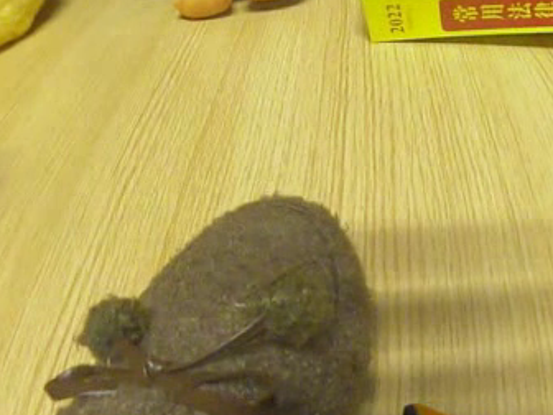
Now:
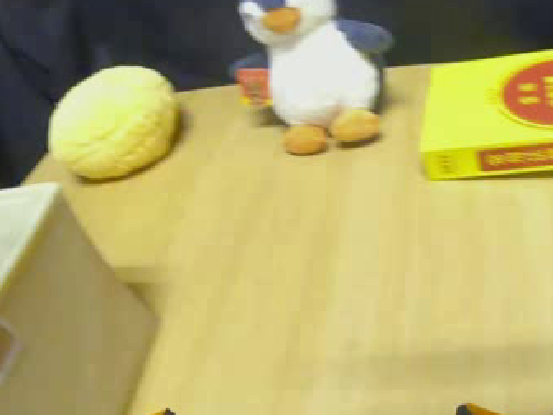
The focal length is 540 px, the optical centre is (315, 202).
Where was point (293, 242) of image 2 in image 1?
[174, 119]
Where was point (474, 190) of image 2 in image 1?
[435, 54]
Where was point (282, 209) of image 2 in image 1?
[163, 82]
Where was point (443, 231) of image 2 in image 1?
[393, 101]
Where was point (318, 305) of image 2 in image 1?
[204, 200]
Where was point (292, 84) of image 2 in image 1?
out of view
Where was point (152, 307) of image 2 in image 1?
out of view
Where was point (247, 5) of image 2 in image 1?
out of view
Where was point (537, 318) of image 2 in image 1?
out of view
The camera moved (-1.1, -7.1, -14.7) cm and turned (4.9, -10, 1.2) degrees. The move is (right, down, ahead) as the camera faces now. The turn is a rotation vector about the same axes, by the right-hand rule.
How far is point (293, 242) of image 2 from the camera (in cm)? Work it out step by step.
Match in image 1: (174, 119)
Lens distortion: too large to triangulate
Depth ≈ 48.2 cm
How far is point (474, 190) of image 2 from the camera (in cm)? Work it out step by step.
Match in image 1: (435, 54)
Lens distortion: too large to triangulate
Depth ≈ 47.5 cm
